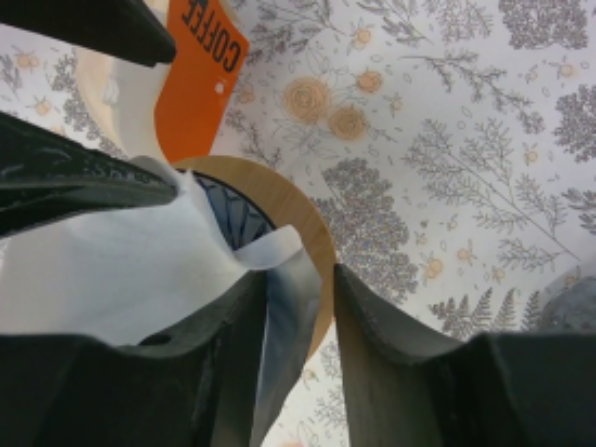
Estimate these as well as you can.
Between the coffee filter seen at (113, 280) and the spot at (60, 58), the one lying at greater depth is the spot at (60, 58).
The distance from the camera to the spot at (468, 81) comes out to 0.297m.
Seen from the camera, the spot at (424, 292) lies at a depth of 0.309m.
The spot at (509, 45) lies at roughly 0.293m from the camera.
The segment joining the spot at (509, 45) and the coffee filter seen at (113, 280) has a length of 0.332m.
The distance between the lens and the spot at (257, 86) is 0.315m.
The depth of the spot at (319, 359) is 0.321m.
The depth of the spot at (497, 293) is 0.303m.
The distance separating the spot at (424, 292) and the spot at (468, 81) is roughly 0.179m.
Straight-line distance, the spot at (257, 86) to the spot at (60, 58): 0.189m.
